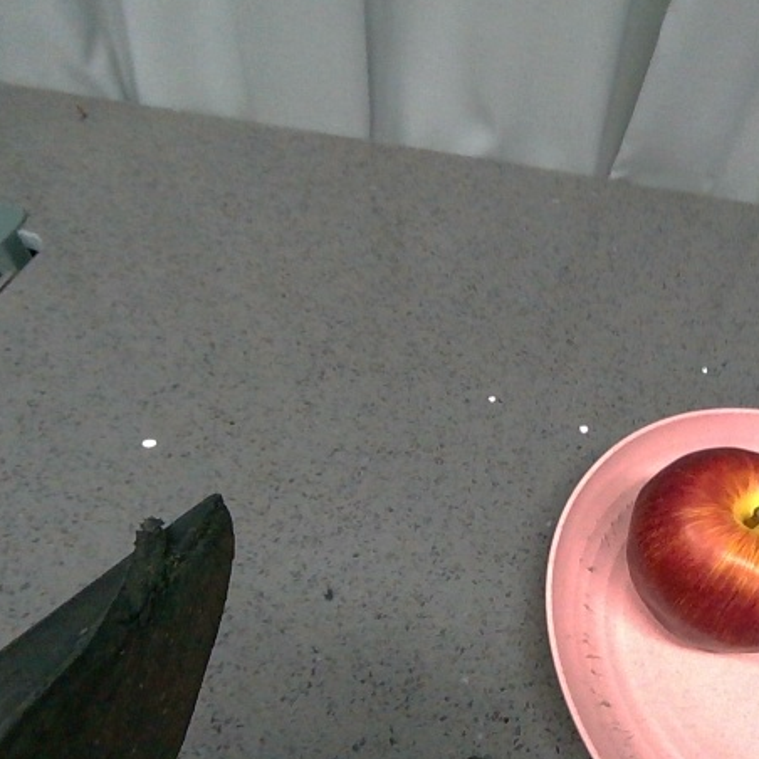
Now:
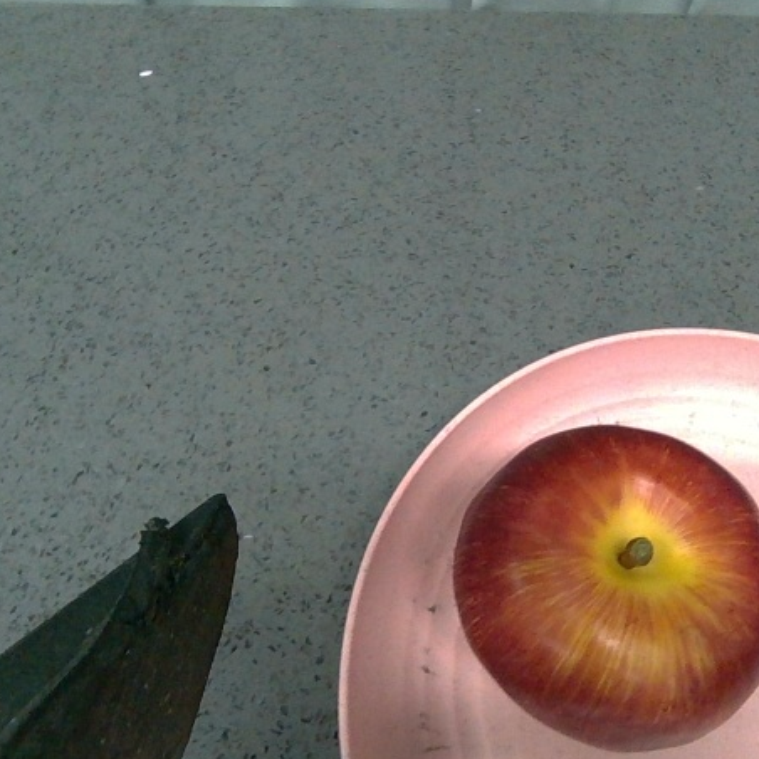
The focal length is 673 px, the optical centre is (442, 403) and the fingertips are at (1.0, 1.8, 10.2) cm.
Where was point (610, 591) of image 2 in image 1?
[745, 531]
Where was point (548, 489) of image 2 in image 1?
[707, 471]
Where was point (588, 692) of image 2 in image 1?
[729, 588]
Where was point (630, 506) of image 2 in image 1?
[755, 489]
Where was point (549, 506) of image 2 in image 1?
[709, 480]
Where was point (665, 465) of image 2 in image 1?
out of view
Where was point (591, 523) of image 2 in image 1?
[732, 494]
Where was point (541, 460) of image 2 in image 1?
[700, 458]
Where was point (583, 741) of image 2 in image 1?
[706, 646]
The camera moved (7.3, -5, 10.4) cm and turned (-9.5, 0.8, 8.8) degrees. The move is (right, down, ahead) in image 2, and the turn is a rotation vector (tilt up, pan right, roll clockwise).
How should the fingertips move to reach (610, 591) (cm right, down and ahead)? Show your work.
In image 1: (745, 531)
Lens distortion: small
Corrected for the turn = (745, 531) rotated by (9.5, -0.8, -8.8) degrees = (738, 372)
Shift in y = 372 − 591 = -219 px
Pixels from centre = 372 − 403 = -31 px
Depth = (focal length × move down − pixels from centre × move ahead) ÷ shift = (673 × (-5) − (-31) × 10.4) ÷ (-219) = (-3365 − (-322.4)) ÷ (-219) = -3042.6 ÷ (-219) = 13.9 cm
Right of the camera = (x − centre x) × depth ÷ focal length = (610 − 442) × 13.9 ÷ 673 = 3.5 cm
Down from the camera = (y − centre y) × depth ÷ focal length = (591 − 403) × 13.9 ÷ 673 = 3.9 cm
Offset = (right, down, depth) − fingertips = (3.5, 3.9, 13.9) − (1.0, 1.8, 10.2) = (2.5, 2.1, 3.7) cm
If I closed now, would that point be between the fingertips? no
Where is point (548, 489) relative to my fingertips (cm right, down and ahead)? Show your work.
In image 1: (707, 471)
Lens distortion: small
Corrected for the turn = (707, 471) rotated by (9.5, -0.8, -8.8) degrees = (695, 319)
Shift in y = 319 − 489 = -170 px
Pixels from centre = 319 − 403 = -84 px
Depth = (focal length × move down − pixels from centre × move ahead) ÷ shift = (673 × (-5) − (-84) × 10.4) ÷ (-170) = (-3365 − (-873.6)) ÷ (-170) = -2491.4 ÷ (-170) = 14.7 cm
Right of the camera = (x − centre x) × depth ÷ focal length = (548 − 442) × 14.7 ÷ 673 = 2.3 cm
Down from the camera = (y − centre y) × depth ÷ focal length = (489 − 403) × 14.7 ÷ 673 = 1.9 cm
Offset = (right, down, depth) − fingertips = (2.3, 1.9, 14.7) − (1.0, 1.8, 10.2) = (1.3, 0.1, 4.5) cm
If I closed now, would that point be between the fingertips? no
